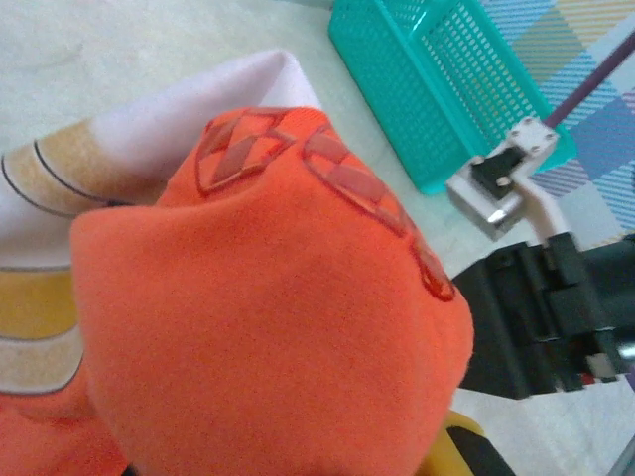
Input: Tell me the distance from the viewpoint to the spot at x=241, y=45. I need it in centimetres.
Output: Its depth is about 45.2 cm.
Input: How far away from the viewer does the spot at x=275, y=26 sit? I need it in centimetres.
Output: The camera is 49.9 cm from the spot at x=275, y=26.
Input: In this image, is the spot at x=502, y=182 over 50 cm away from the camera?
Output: No
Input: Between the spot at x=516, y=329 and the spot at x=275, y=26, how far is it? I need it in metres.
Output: About 0.477 m, straight-line.
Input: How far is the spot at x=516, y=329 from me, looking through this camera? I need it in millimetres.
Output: The spot at x=516, y=329 sits about 166 mm away.
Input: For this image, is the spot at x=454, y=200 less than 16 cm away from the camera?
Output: No
